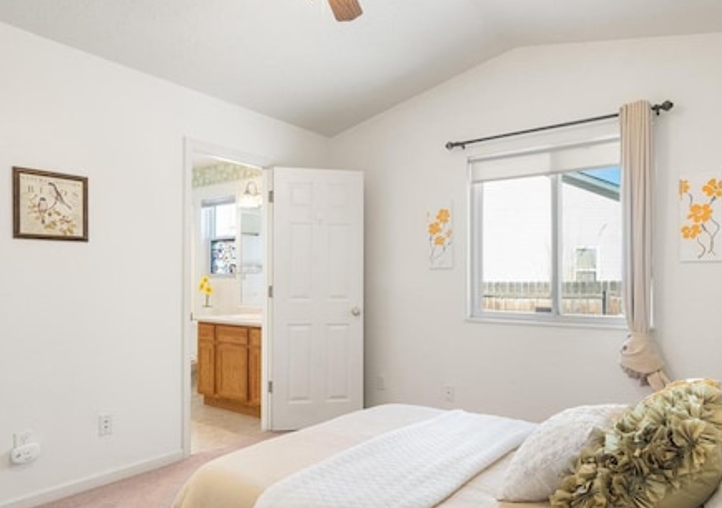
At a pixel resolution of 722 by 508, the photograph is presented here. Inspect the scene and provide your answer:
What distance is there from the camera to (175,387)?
3.27 m

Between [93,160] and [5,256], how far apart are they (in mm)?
724

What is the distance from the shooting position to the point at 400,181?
13.5 feet

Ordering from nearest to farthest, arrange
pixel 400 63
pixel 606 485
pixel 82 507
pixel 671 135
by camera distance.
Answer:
pixel 606 485
pixel 82 507
pixel 671 135
pixel 400 63

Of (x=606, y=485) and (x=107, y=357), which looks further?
(x=107, y=357)

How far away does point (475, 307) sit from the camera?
3744 millimetres

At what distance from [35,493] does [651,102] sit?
411 centimetres

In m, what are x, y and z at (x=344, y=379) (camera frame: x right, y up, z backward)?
(-0.13, -1.02, -3.97)

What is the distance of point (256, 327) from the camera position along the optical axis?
4.22m

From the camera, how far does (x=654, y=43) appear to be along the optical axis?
3090 millimetres

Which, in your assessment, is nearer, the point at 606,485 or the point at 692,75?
the point at 606,485

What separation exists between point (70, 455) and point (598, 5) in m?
3.82

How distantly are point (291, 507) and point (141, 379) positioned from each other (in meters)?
2.22

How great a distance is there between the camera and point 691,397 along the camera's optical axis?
112cm

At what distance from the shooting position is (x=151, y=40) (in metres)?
2.94

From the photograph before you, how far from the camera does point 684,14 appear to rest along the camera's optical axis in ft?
9.11

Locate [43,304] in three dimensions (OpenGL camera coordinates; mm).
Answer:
(-1684, -278, -2675)

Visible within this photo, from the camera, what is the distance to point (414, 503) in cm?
122

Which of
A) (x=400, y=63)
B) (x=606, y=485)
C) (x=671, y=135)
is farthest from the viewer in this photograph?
(x=400, y=63)

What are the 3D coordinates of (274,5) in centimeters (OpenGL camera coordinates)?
(-46, 133, -285)

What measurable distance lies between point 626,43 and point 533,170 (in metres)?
0.90

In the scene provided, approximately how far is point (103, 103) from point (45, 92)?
0.31m
